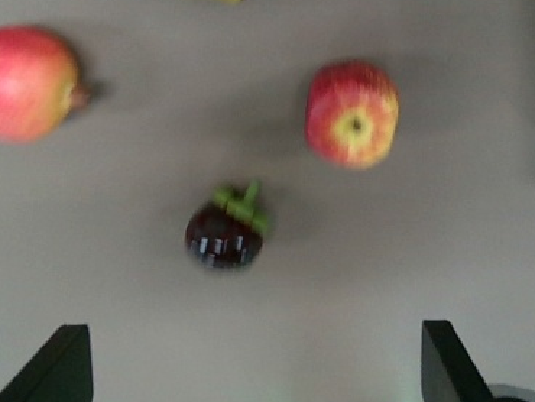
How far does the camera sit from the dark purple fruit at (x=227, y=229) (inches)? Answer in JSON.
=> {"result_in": 16.9}
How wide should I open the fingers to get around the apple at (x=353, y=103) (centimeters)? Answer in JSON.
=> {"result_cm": 6.1}
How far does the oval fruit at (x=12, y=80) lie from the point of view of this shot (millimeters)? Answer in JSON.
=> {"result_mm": 355}
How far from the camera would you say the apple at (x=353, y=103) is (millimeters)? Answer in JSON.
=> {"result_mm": 368}
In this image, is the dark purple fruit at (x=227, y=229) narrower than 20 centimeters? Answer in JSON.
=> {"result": true}
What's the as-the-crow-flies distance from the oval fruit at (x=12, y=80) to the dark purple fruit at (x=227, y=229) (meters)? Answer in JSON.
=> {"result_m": 0.184}
